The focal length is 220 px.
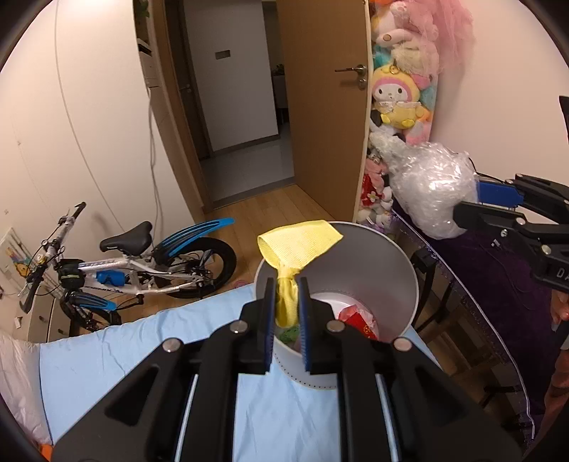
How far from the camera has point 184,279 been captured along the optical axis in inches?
35.41

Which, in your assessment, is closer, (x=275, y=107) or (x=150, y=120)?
(x=150, y=120)

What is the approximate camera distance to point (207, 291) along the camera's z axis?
1022mm

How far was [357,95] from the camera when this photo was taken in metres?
0.811

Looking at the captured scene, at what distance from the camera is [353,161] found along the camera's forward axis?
1.069 meters

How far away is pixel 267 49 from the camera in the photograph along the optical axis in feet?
6.504

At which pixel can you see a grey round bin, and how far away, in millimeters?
(391, 270), 321 millimeters

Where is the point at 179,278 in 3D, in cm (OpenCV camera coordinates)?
(-48.0, 21.4, 88.0)

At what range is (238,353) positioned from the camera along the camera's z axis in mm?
69

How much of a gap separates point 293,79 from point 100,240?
5.132 feet

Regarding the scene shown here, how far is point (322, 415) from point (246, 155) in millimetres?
2640

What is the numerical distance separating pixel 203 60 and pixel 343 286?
2.673 metres

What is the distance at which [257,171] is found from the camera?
7.198 ft

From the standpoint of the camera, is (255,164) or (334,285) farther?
(255,164)

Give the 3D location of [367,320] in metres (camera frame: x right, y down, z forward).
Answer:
(0.186, 0.205, 0.442)

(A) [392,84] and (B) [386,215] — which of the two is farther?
(B) [386,215]

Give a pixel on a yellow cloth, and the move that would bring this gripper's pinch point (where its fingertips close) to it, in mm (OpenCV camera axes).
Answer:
(299,245), offset (8, -26, -2)

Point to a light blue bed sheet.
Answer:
(142, 355)

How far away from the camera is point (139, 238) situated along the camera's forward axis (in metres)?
0.682

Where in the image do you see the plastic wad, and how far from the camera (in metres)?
(430, 192), 0.112 metres

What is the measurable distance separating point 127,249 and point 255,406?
68.9 cm
